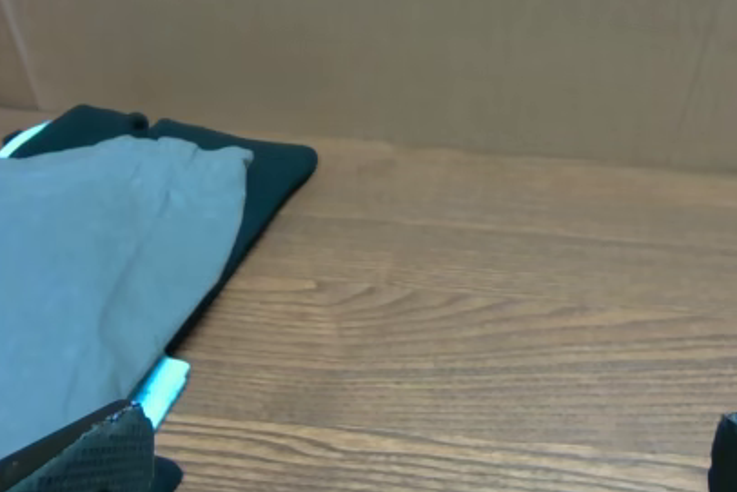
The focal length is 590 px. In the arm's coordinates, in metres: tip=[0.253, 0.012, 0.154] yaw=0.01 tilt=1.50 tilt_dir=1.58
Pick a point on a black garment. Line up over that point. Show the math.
Black garment: at (282, 167)
Spot straight below the gripper: below the picture
Gap right in the picture ~ -0.121 m
Gap up in the picture ~ 0.395 m
Picture right, in the arm's axes = (cos(yaw), sin(yaw)) = (cos(0.01), sin(0.01)) = (1.000, 0.010)
Picture up, in the arm's axes = (-sin(yaw), cos(yaw)) = (-0.010, 1.000)
Move = gap right * picture right + gap up * picture up = -0.121 * (1.000, 0.010) + 0.395 * (-0.010, 1.000) = (-0.125, 0.394) m
Goal = tip + move = (0.253, 0.012) + (-0.125, 0.394) = (0.128, 0.406) m
Distance to move = sqrt((-0.125)**2 + 0.394**2) = 0.413 m
Lined up before moving (within 0.02 m)? 0.413 >= 0.02, so no
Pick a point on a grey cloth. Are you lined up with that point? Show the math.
Grey cloth: at (40, 260)
Spot straight below the gripper: below the picture
Gap right in the picture ~ -0.201 m
Gap up in the picture ~ 0.193 m
Picture right, in the arm's axes = (cos(yaw), sin(yaw)) = (cos(0.01), sin(0.01)) = (1.000, 0.010)
Picture up, in the arm's axes = (-sin(yaw), cos(yaw)) = (-0.010, 1.000)
Move = gap right * picture right + gap up * picture up = -0.201 * (1.000, 0.010) + 0.193 * (-0.010, 1.000) = (-0.203, 0.191) m
Goal = tip + move = (0.253, 0.012) + (-0.203, 0.191) = (0.050, 0.203) m
Distance to move = sqrt((-0.203)**2 + 0.191**2) = 0.279 m
Lined up (within 0.02 m)? 0.279 >= 0.02, so no
